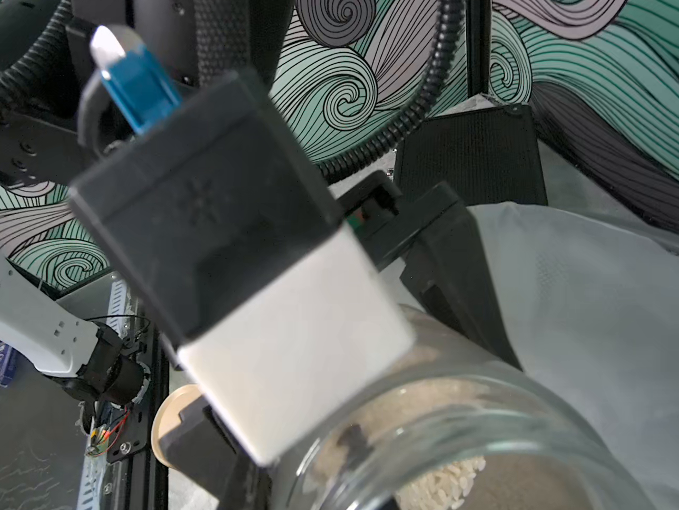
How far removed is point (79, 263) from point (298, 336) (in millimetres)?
914

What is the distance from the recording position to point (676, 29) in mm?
383

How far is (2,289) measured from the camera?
34.4 centimetres

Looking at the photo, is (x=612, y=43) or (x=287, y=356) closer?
(x=287, y=356)

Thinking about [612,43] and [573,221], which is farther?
[612,43]

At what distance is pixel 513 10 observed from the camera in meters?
0.574

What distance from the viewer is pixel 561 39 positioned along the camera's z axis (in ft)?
1.688

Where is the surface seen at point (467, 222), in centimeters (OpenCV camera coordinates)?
(4.3, -1.1, 12.7)

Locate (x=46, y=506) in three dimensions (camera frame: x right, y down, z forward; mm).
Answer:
(-432, 343, 490)

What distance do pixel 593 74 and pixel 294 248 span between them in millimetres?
594

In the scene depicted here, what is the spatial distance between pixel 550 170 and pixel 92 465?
0.804 m

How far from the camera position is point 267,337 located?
0.166 ft

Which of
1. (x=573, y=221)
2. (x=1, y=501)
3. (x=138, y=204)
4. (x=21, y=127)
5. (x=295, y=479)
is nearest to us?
(x=138, y=204)

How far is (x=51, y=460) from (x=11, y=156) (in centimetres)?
60.4

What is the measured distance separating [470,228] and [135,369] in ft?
1.930

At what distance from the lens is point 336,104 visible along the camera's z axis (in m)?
0.688

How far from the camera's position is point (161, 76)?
61mm

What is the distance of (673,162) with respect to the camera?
442 mm

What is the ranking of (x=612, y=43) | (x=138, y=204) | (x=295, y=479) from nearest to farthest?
(x=138, y=204)
(x=295, y=479)
(x=612, y=43)

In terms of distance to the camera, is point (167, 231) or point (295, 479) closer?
point (167, 231)

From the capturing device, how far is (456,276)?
0.126 metres

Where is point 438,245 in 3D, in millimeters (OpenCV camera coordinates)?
(33, -3, 125)

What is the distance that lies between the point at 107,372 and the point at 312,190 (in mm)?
583
